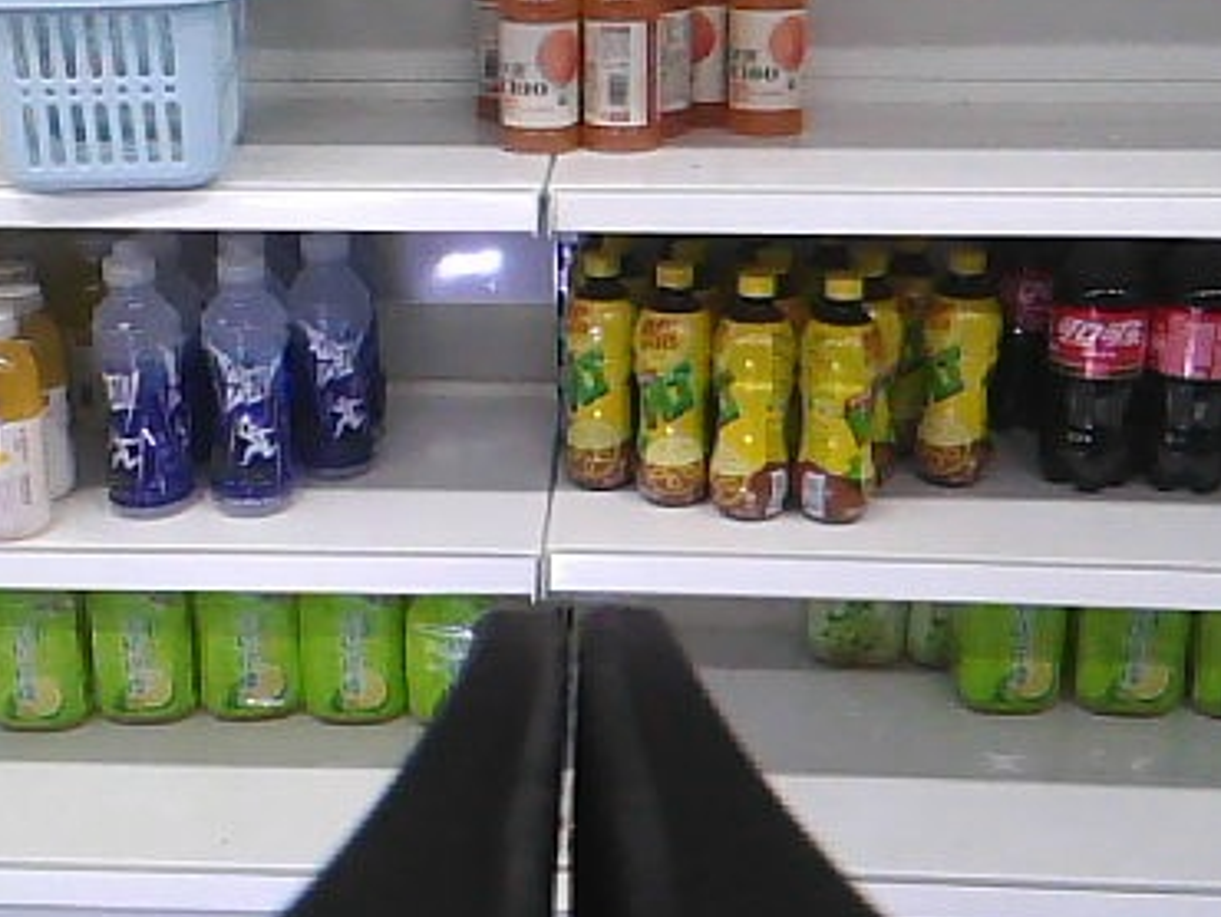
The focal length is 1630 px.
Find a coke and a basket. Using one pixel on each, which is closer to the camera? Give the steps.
Coke: pixel (1100, 291), depth: about 133.3 cm
Basket: pixel (103, 8), depth: about 111.6 cm
Comparison: 111.6 < 133.3
Answer: basket
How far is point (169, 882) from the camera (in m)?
1.317
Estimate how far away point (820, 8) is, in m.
1.480
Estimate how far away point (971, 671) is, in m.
1.505
